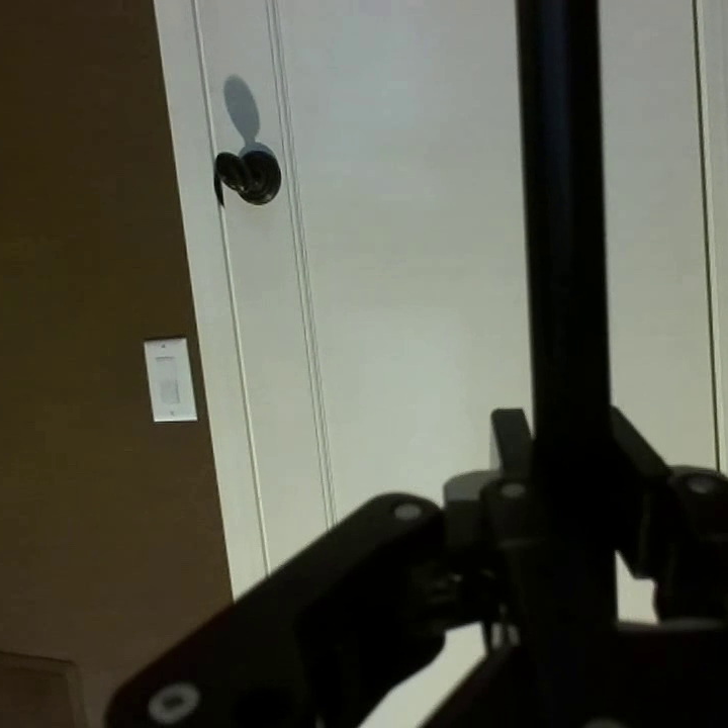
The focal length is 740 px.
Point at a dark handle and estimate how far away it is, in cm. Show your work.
Position in the image: (250, 175)
Edges: (218, 181), (280, 175)
Span in the image = sqrt((280 - 218)^2 + (181 - 175)^2) = 62 px
Physical span: about 7.8 cm
Distance from the camera = focal length * physical span / span in the image = 740 * 7.8 / 62 = 93.1 cm
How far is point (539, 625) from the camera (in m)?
0.09
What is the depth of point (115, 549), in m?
1.13
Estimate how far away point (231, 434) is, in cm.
101.7
